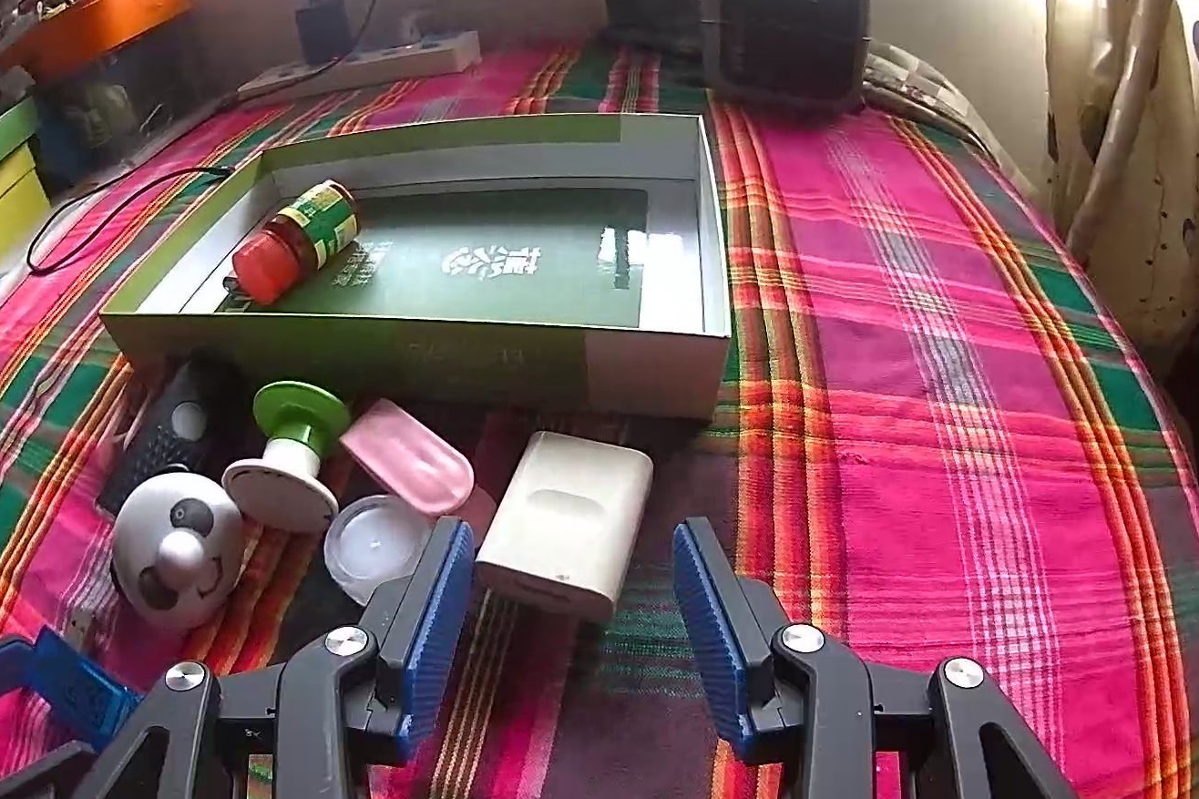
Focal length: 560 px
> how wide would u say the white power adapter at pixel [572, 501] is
3.2 cm.
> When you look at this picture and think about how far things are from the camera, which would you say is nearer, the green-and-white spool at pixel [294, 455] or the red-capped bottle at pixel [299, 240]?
The green-and-white spool.
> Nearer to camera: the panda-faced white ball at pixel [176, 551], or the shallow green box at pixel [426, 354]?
The panda-faced white ball.
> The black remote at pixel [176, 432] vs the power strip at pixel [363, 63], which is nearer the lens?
The black remote.
